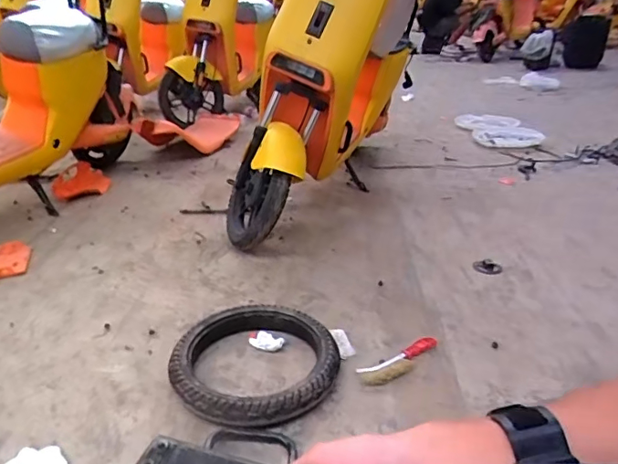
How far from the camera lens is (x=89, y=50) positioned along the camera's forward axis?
5.875 feet

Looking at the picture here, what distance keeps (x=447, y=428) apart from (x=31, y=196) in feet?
6.31

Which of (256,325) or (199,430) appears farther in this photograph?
(256,325)

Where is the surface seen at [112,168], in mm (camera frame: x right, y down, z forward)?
(-894, -289, 2311)

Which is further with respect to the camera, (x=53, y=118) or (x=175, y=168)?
(x=175, y=168)

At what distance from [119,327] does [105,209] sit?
0.76 metres

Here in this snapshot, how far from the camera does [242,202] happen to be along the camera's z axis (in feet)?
5.46

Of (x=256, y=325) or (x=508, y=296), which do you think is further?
(x=508, y=296)

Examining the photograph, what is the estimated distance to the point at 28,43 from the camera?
1.70m

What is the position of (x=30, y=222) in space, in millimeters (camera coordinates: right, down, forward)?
(-1033, -35, 1877)

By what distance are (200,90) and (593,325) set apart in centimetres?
222.2

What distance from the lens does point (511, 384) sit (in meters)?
1.09

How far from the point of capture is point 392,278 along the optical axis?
1490 millimetres

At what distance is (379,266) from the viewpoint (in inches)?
61.15

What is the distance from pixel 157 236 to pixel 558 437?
5.002 feet

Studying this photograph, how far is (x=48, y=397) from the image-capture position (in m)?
1.05

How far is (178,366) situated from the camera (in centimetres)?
105.3

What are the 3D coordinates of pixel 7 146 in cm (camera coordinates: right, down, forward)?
(-103.9, -29.4, 174.4)

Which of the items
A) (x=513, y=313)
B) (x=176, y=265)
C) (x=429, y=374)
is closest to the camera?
(x=429, y=374)

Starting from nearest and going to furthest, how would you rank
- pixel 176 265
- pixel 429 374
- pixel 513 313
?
pixel 429 374
pixel 513 313
pixel 176 265

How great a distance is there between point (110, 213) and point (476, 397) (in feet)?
4.61

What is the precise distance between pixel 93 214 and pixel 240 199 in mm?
580

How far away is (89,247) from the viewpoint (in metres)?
1.61
